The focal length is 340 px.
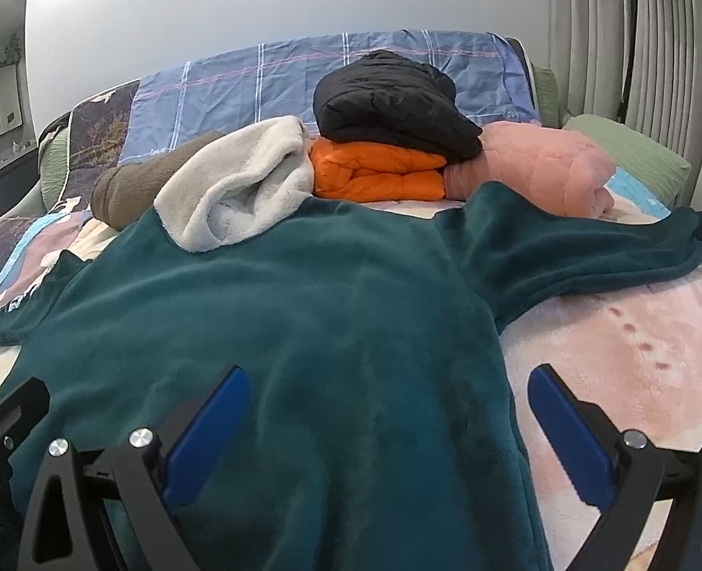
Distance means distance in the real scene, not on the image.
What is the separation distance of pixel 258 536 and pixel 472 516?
10.6cm

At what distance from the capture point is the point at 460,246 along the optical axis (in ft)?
0.948

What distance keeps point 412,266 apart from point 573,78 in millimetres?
1284

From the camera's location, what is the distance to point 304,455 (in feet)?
0.562

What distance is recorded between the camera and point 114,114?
3.217 feet

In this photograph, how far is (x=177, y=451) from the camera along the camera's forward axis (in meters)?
0.069

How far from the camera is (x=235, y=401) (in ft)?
0.346

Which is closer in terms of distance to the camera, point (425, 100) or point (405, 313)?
point (405, 313)

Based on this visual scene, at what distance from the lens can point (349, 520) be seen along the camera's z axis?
13.6cm

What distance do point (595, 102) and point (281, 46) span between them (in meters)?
1.152

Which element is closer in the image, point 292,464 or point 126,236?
point 292,464

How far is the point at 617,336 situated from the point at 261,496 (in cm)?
26.2

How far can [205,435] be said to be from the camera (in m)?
0.083

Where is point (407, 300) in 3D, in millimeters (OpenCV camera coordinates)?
(43, 12, 257)

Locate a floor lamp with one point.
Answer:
(633, 16)

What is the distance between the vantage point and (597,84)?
2.624 feet

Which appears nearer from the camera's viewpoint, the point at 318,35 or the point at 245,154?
the point at 245,154

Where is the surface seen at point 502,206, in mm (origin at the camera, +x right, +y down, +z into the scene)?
(144, -75, 295)
